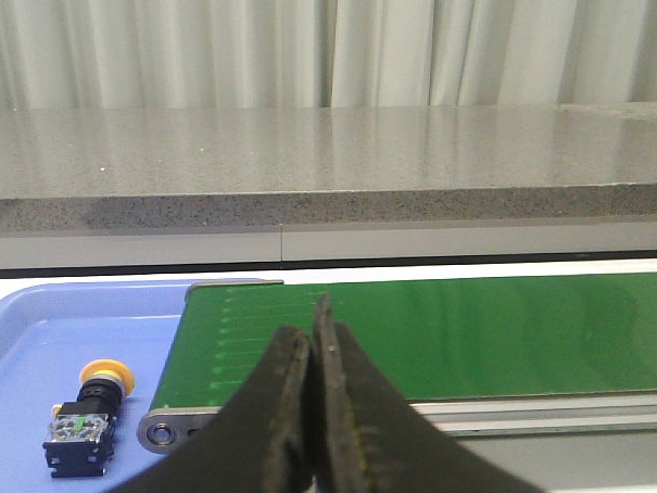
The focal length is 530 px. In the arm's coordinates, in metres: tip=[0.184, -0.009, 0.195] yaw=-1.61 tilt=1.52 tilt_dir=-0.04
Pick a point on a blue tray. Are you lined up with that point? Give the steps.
Blue tray: at (16, 359)
Where the gripper would land, going straight down: below the image
Gap right in the image ≈ -0.236 m
Gap up in the image ≈ 0.281 m
Image right, in the arm's axes = (cos(yaw), sin(yaw)) = (cos(-1.61), sin(-1.61)) = (-0.039, -0.999)
Image up, in the arm's axes = (-sin(yaw), cos(yaw)) = (0.999, -0.039)
Move = gap right · image right + gap up · image up = -0.236 · (-0.039, -0.999) + 0.281 · (0.999, -0.039) = (0.290, 0.225) m
New position = tip + move = (0.184, -0.009) + (0.290, 0.225) = (0.474, 0.216) m
Distance to move = √(0.290² + 0.225²) = 0.367 m
Lined up (within 0.02 m)? 0.367 ≥ 0.02, so no
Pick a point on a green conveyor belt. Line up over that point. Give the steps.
Green conveyor belt: at (451, 327)
Where the gripper would land, going straight down: below the image
Gap right in the image ≈ 0.102 m
Gap up in the image ≈ 0.218 m
Image right, in the arm's axes = (cos(yaw), sin(yaw)) = (cos(-1.61), sin(-1.61)) = (-0.039, -0.999)
Image up, in the arm's axes = (-sin(yaw), cos(yaw)) = (0.999, -0.039)
Move = gap right · image right + gap up · image up = 0.102 · (-0.039, -0.999) + 0.218 · (0.999, -0.039) = (0.214, -0.110) m
New position = tip + move = (0.184, -0.009) + (0.214, -0.110) = (0.398, -0.119) m
Distance to move = √(0.214² + (-0.110)²) = 0.241 m
Lined up to begin with (within 0.02 m)? 0.241 ≥ 0.02, so no
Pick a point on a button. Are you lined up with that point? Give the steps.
Button: at (90, 417)
Where the gripper would land, going straight down: below the image
Gap right in the image ≈ -0.134 m
Gap up in the image ≈ 0.176 m
Image right, in the arm's axes = (cos(yaw), sin(yaw)) = (cos(-1.61), sin(-1.61)) = (-0.039, -0.999)
Image up, in the arm's axes = (-sin(yaw), cos(yaw)) = (0.999, -0.039)
Move = gap right · image right + gap up · image up = -0.134 · (-0.039, -0.999) + 0.176 · (0.999, -0.039) = (0.181, 0.127) m
New position = tip + move = (0.184, -0.009) + (0.181, 0.127) = (0.365, 0.118) m
Distance to move = √(0.181² + 0.127²) = 0.221 m
Lined up (within 0.02 m)? 0.221 ≥ 0.02, so no
